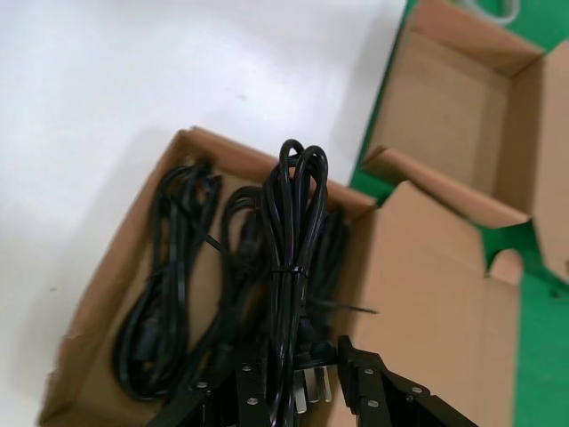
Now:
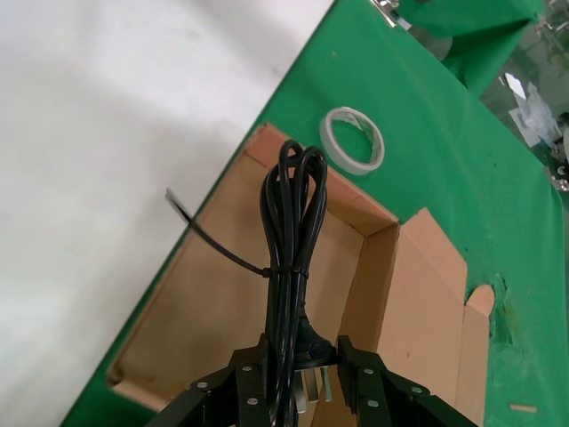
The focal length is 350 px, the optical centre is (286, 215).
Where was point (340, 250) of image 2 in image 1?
[491, 90]
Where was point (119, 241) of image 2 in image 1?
[345, 91]
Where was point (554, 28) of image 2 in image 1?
out of view
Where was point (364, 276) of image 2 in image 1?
[516, 104]
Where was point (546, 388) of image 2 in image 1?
out of view
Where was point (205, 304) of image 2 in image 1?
[406, 128]
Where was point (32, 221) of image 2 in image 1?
[297, 82]
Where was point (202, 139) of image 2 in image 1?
[375, 19]
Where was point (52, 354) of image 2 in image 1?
[331, 155]
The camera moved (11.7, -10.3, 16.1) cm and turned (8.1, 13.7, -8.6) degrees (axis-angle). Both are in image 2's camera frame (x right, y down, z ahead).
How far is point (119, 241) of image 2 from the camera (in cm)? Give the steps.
Match in image 1: (345, 91)
Lens distortion: small
Corrected for the turn = (345, 91) rotated by (-8.1, -13.7, 8.6) degrees = (274, 149)
Disparity in x = 274 - 119 = 155 px
Pixels from centre = 274 - 286 = -12 px
Depth = (focal length * move right - pixels from centre * move ahead) / disparity = (350 * 11.7 - (-12) * 16.1) / 155 = (4095 - (-193.2)) / 155 = 4288.2 / 155 = 27.7 cm
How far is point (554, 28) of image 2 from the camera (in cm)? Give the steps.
Match in image 1: out of view, so can't triangulate
Depth by eye: about 368.7 cm
